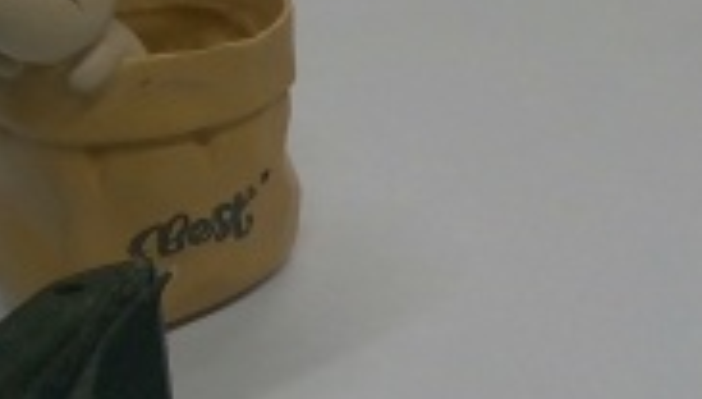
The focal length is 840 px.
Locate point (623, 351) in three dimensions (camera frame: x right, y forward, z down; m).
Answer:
(0.076, 0.224, 0.042)

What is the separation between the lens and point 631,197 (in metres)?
0.287

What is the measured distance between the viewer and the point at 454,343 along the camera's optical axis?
0.738ft

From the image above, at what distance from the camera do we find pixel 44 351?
7.3 centimetres

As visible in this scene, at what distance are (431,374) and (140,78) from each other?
10.1cm

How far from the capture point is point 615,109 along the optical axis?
340 millimetres

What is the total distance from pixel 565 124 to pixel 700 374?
5.34 inches

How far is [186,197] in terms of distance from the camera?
203mm

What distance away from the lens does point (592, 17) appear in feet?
1.377

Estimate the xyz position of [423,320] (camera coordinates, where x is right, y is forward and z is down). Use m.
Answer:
(0.021, 0.232, 0.034)

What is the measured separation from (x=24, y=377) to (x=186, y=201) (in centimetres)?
13.6

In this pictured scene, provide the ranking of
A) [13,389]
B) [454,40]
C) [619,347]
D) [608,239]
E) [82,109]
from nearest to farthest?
[13,389] → [82,109] → [619,347] → [608,239] → [454,40]

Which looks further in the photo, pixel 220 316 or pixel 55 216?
pixel 220 316

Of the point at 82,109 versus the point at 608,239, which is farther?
the point at 608,239

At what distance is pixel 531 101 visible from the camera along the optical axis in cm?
34.3

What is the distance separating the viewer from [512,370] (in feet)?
0.712

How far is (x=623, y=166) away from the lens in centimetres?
30.3

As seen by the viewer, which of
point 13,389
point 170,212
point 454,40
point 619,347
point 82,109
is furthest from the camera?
point 454,40

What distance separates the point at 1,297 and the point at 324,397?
9.4 centimetres

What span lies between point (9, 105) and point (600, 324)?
16.0 cm

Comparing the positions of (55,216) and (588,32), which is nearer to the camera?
(55,216)

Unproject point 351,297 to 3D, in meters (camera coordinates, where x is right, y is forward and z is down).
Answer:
(0.000, 0.239, 0.028)
